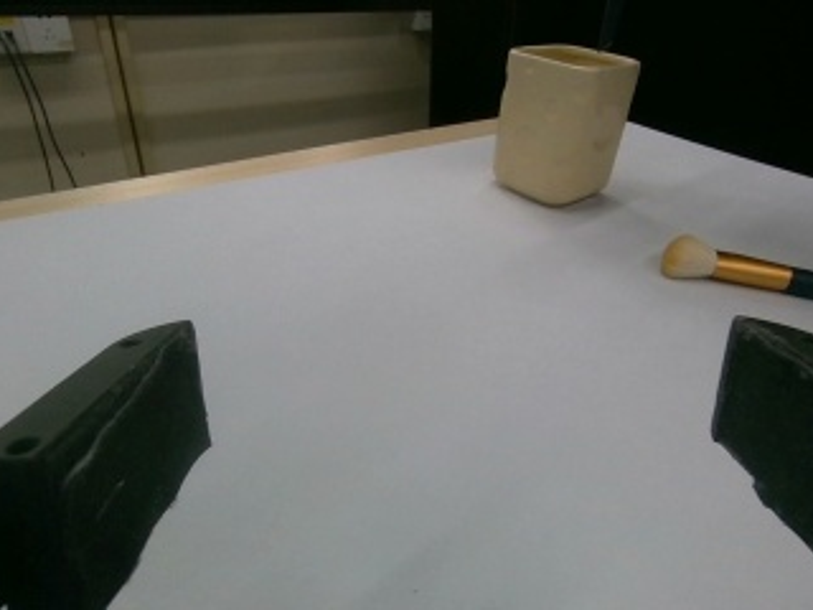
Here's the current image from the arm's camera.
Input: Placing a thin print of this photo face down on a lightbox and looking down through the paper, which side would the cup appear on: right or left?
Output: Left
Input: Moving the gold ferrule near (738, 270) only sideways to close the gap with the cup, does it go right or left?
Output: Left
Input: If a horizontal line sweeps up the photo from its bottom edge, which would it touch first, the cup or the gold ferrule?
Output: The gold ferrule
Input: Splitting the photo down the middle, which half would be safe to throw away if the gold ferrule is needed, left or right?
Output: Left
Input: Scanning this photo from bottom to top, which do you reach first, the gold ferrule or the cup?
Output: The gold ferrule
